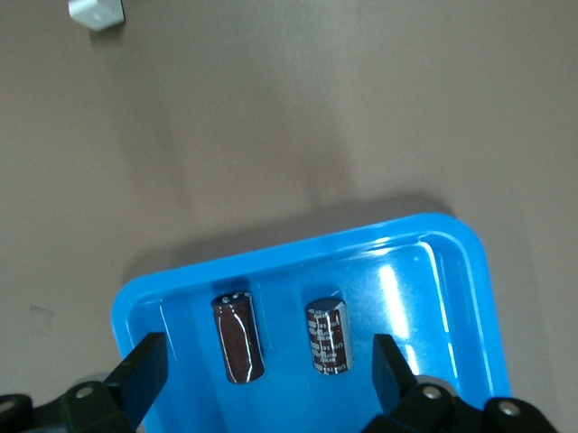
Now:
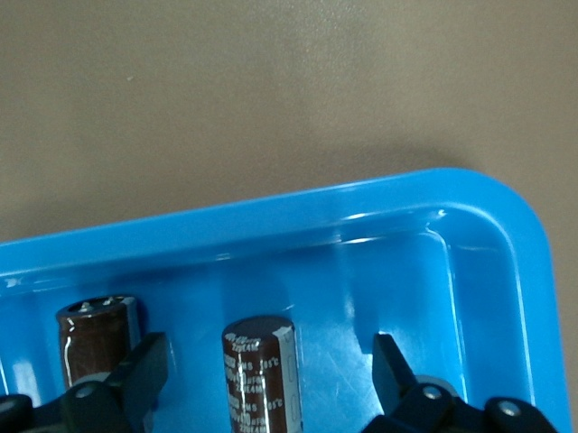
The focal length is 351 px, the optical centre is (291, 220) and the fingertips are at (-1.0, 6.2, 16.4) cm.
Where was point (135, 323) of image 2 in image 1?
[252, 307]
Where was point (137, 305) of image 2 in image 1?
[249, 296]
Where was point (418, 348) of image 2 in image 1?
[418, 312]
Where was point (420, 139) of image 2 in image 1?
[414, 188]
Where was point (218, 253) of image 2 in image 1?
[297, 265]
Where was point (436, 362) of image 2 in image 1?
[429, 319]
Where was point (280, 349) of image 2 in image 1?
[340, 316]
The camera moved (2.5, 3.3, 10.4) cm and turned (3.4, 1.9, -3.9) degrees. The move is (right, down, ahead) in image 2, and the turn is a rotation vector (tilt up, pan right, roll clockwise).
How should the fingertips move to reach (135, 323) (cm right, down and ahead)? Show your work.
Match in image 1: (252, 307)
Lens distortion: small
Without the rotation = (252, 307) rotated by (-3.4, -1.9, 3.9) degrees = (233, 327)
Parallax in x = 233 - 135 = 98 px
Pixels from centre = 233 - 291 = -58 px
Depth = (focal length * move right - pixels from centre * move ahead) / parallax = (351 * 2.5 - (-58) * 10.4) / 98 = (877.5 - (-603.2)) / 98 = 1480.7 / 98 = 15.1 cm
Right of the camera = (x - centre x) * depth / focal length = (135 - 291) * 15.1 / 351 = -6.7 cm
Down from the camera = (y - centre y) * depth / focal length = (323 - 220) * 15.1 / 351 = 4.4 cm
From the fingertips = (right, down, depth) - fingertips = (-6.7, 4.4, 15.1) - (-1.0, 6.2, 16.4) = (-5.7, -1.8, -1.3) cm
If I closed now, would that point be between the fingertips? no
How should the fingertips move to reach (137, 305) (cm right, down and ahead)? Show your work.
Match in image 1: (249, 296)
Lens distortion: small
Without the rotation = (249, 296) rotated by (-3.4, -1.9, 3.9) degrees = (231, 315)
Parallax in x = 231 - 137 = 94 px
Pixels from centre = 231 - 291 = -60 px
Depth = (focal length * move right - pixels from centre * move ahead) / parallax = (351 * 2.5 - (-60) * 10.4) / 94 = (877.5 - (-624)) / 94 = 1501.5 / 94 = 16.0 cm
Right of the camera = (x - centre x) * depth / focal length = (137 - 291) * 16.0 / 351 = -7.0 cm
Down from the camera = (y - centre y) * depth / focal length = (305 - 220) * 16.0 / 351 = 3.9 cm
From the fingertips = (right, down, depth) - fingertips = (-7.0, 3.9, 16.0) - (-1.0, 6.2, 16.4) = (-6.0, -2.3, -0.4) cm
If I closed now, would that point be between the fingertips? no
